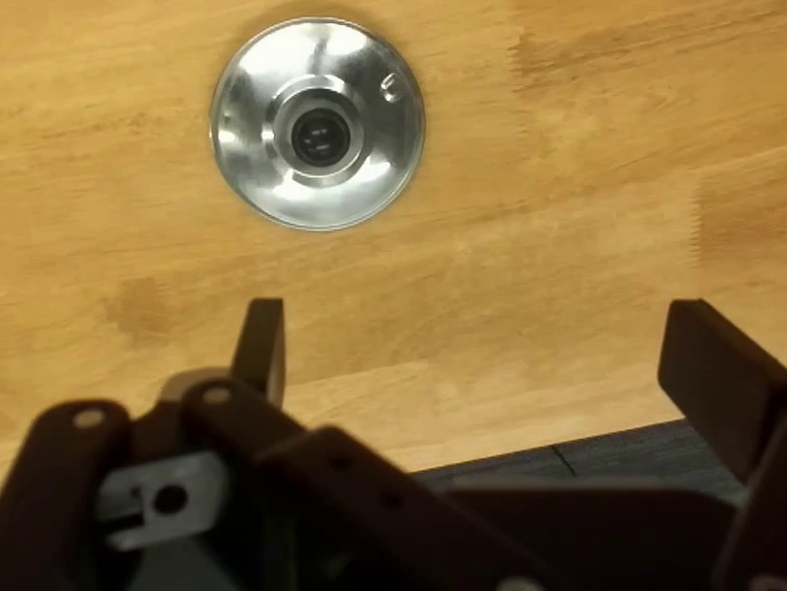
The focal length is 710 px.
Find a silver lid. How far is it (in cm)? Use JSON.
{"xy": [317, 105], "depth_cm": 29.7}
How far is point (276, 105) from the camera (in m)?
0.301
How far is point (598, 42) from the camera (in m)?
0.311
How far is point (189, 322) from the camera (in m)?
0.351
